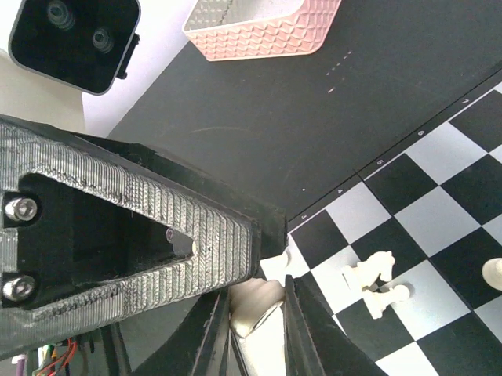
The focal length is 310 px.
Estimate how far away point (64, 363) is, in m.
0.307
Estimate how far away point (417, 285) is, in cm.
17.0
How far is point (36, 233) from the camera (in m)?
0.081
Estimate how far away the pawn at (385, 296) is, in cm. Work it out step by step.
Real size ≈ 2.5 cm
Edges: (367, 307), (405, 286)
Apparent size = sqrt((405 - 367)^2 + (307 - 286)^2) = 43 px
Distance = focal length * real size / apparent size = 310 * 2.5 / 43 = 18.0 cm
